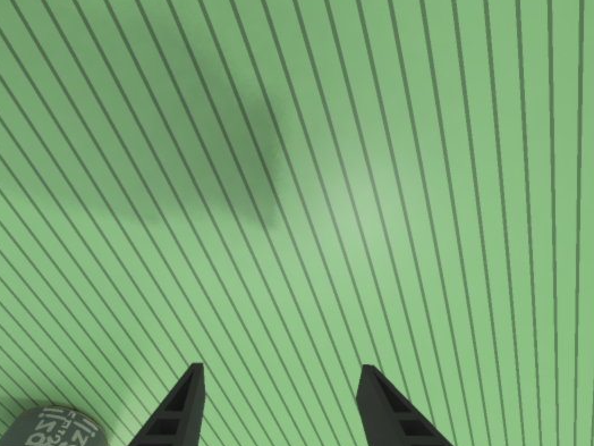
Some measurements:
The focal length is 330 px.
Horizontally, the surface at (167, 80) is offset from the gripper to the left.
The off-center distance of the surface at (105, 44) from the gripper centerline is 0.077 meters to the left.
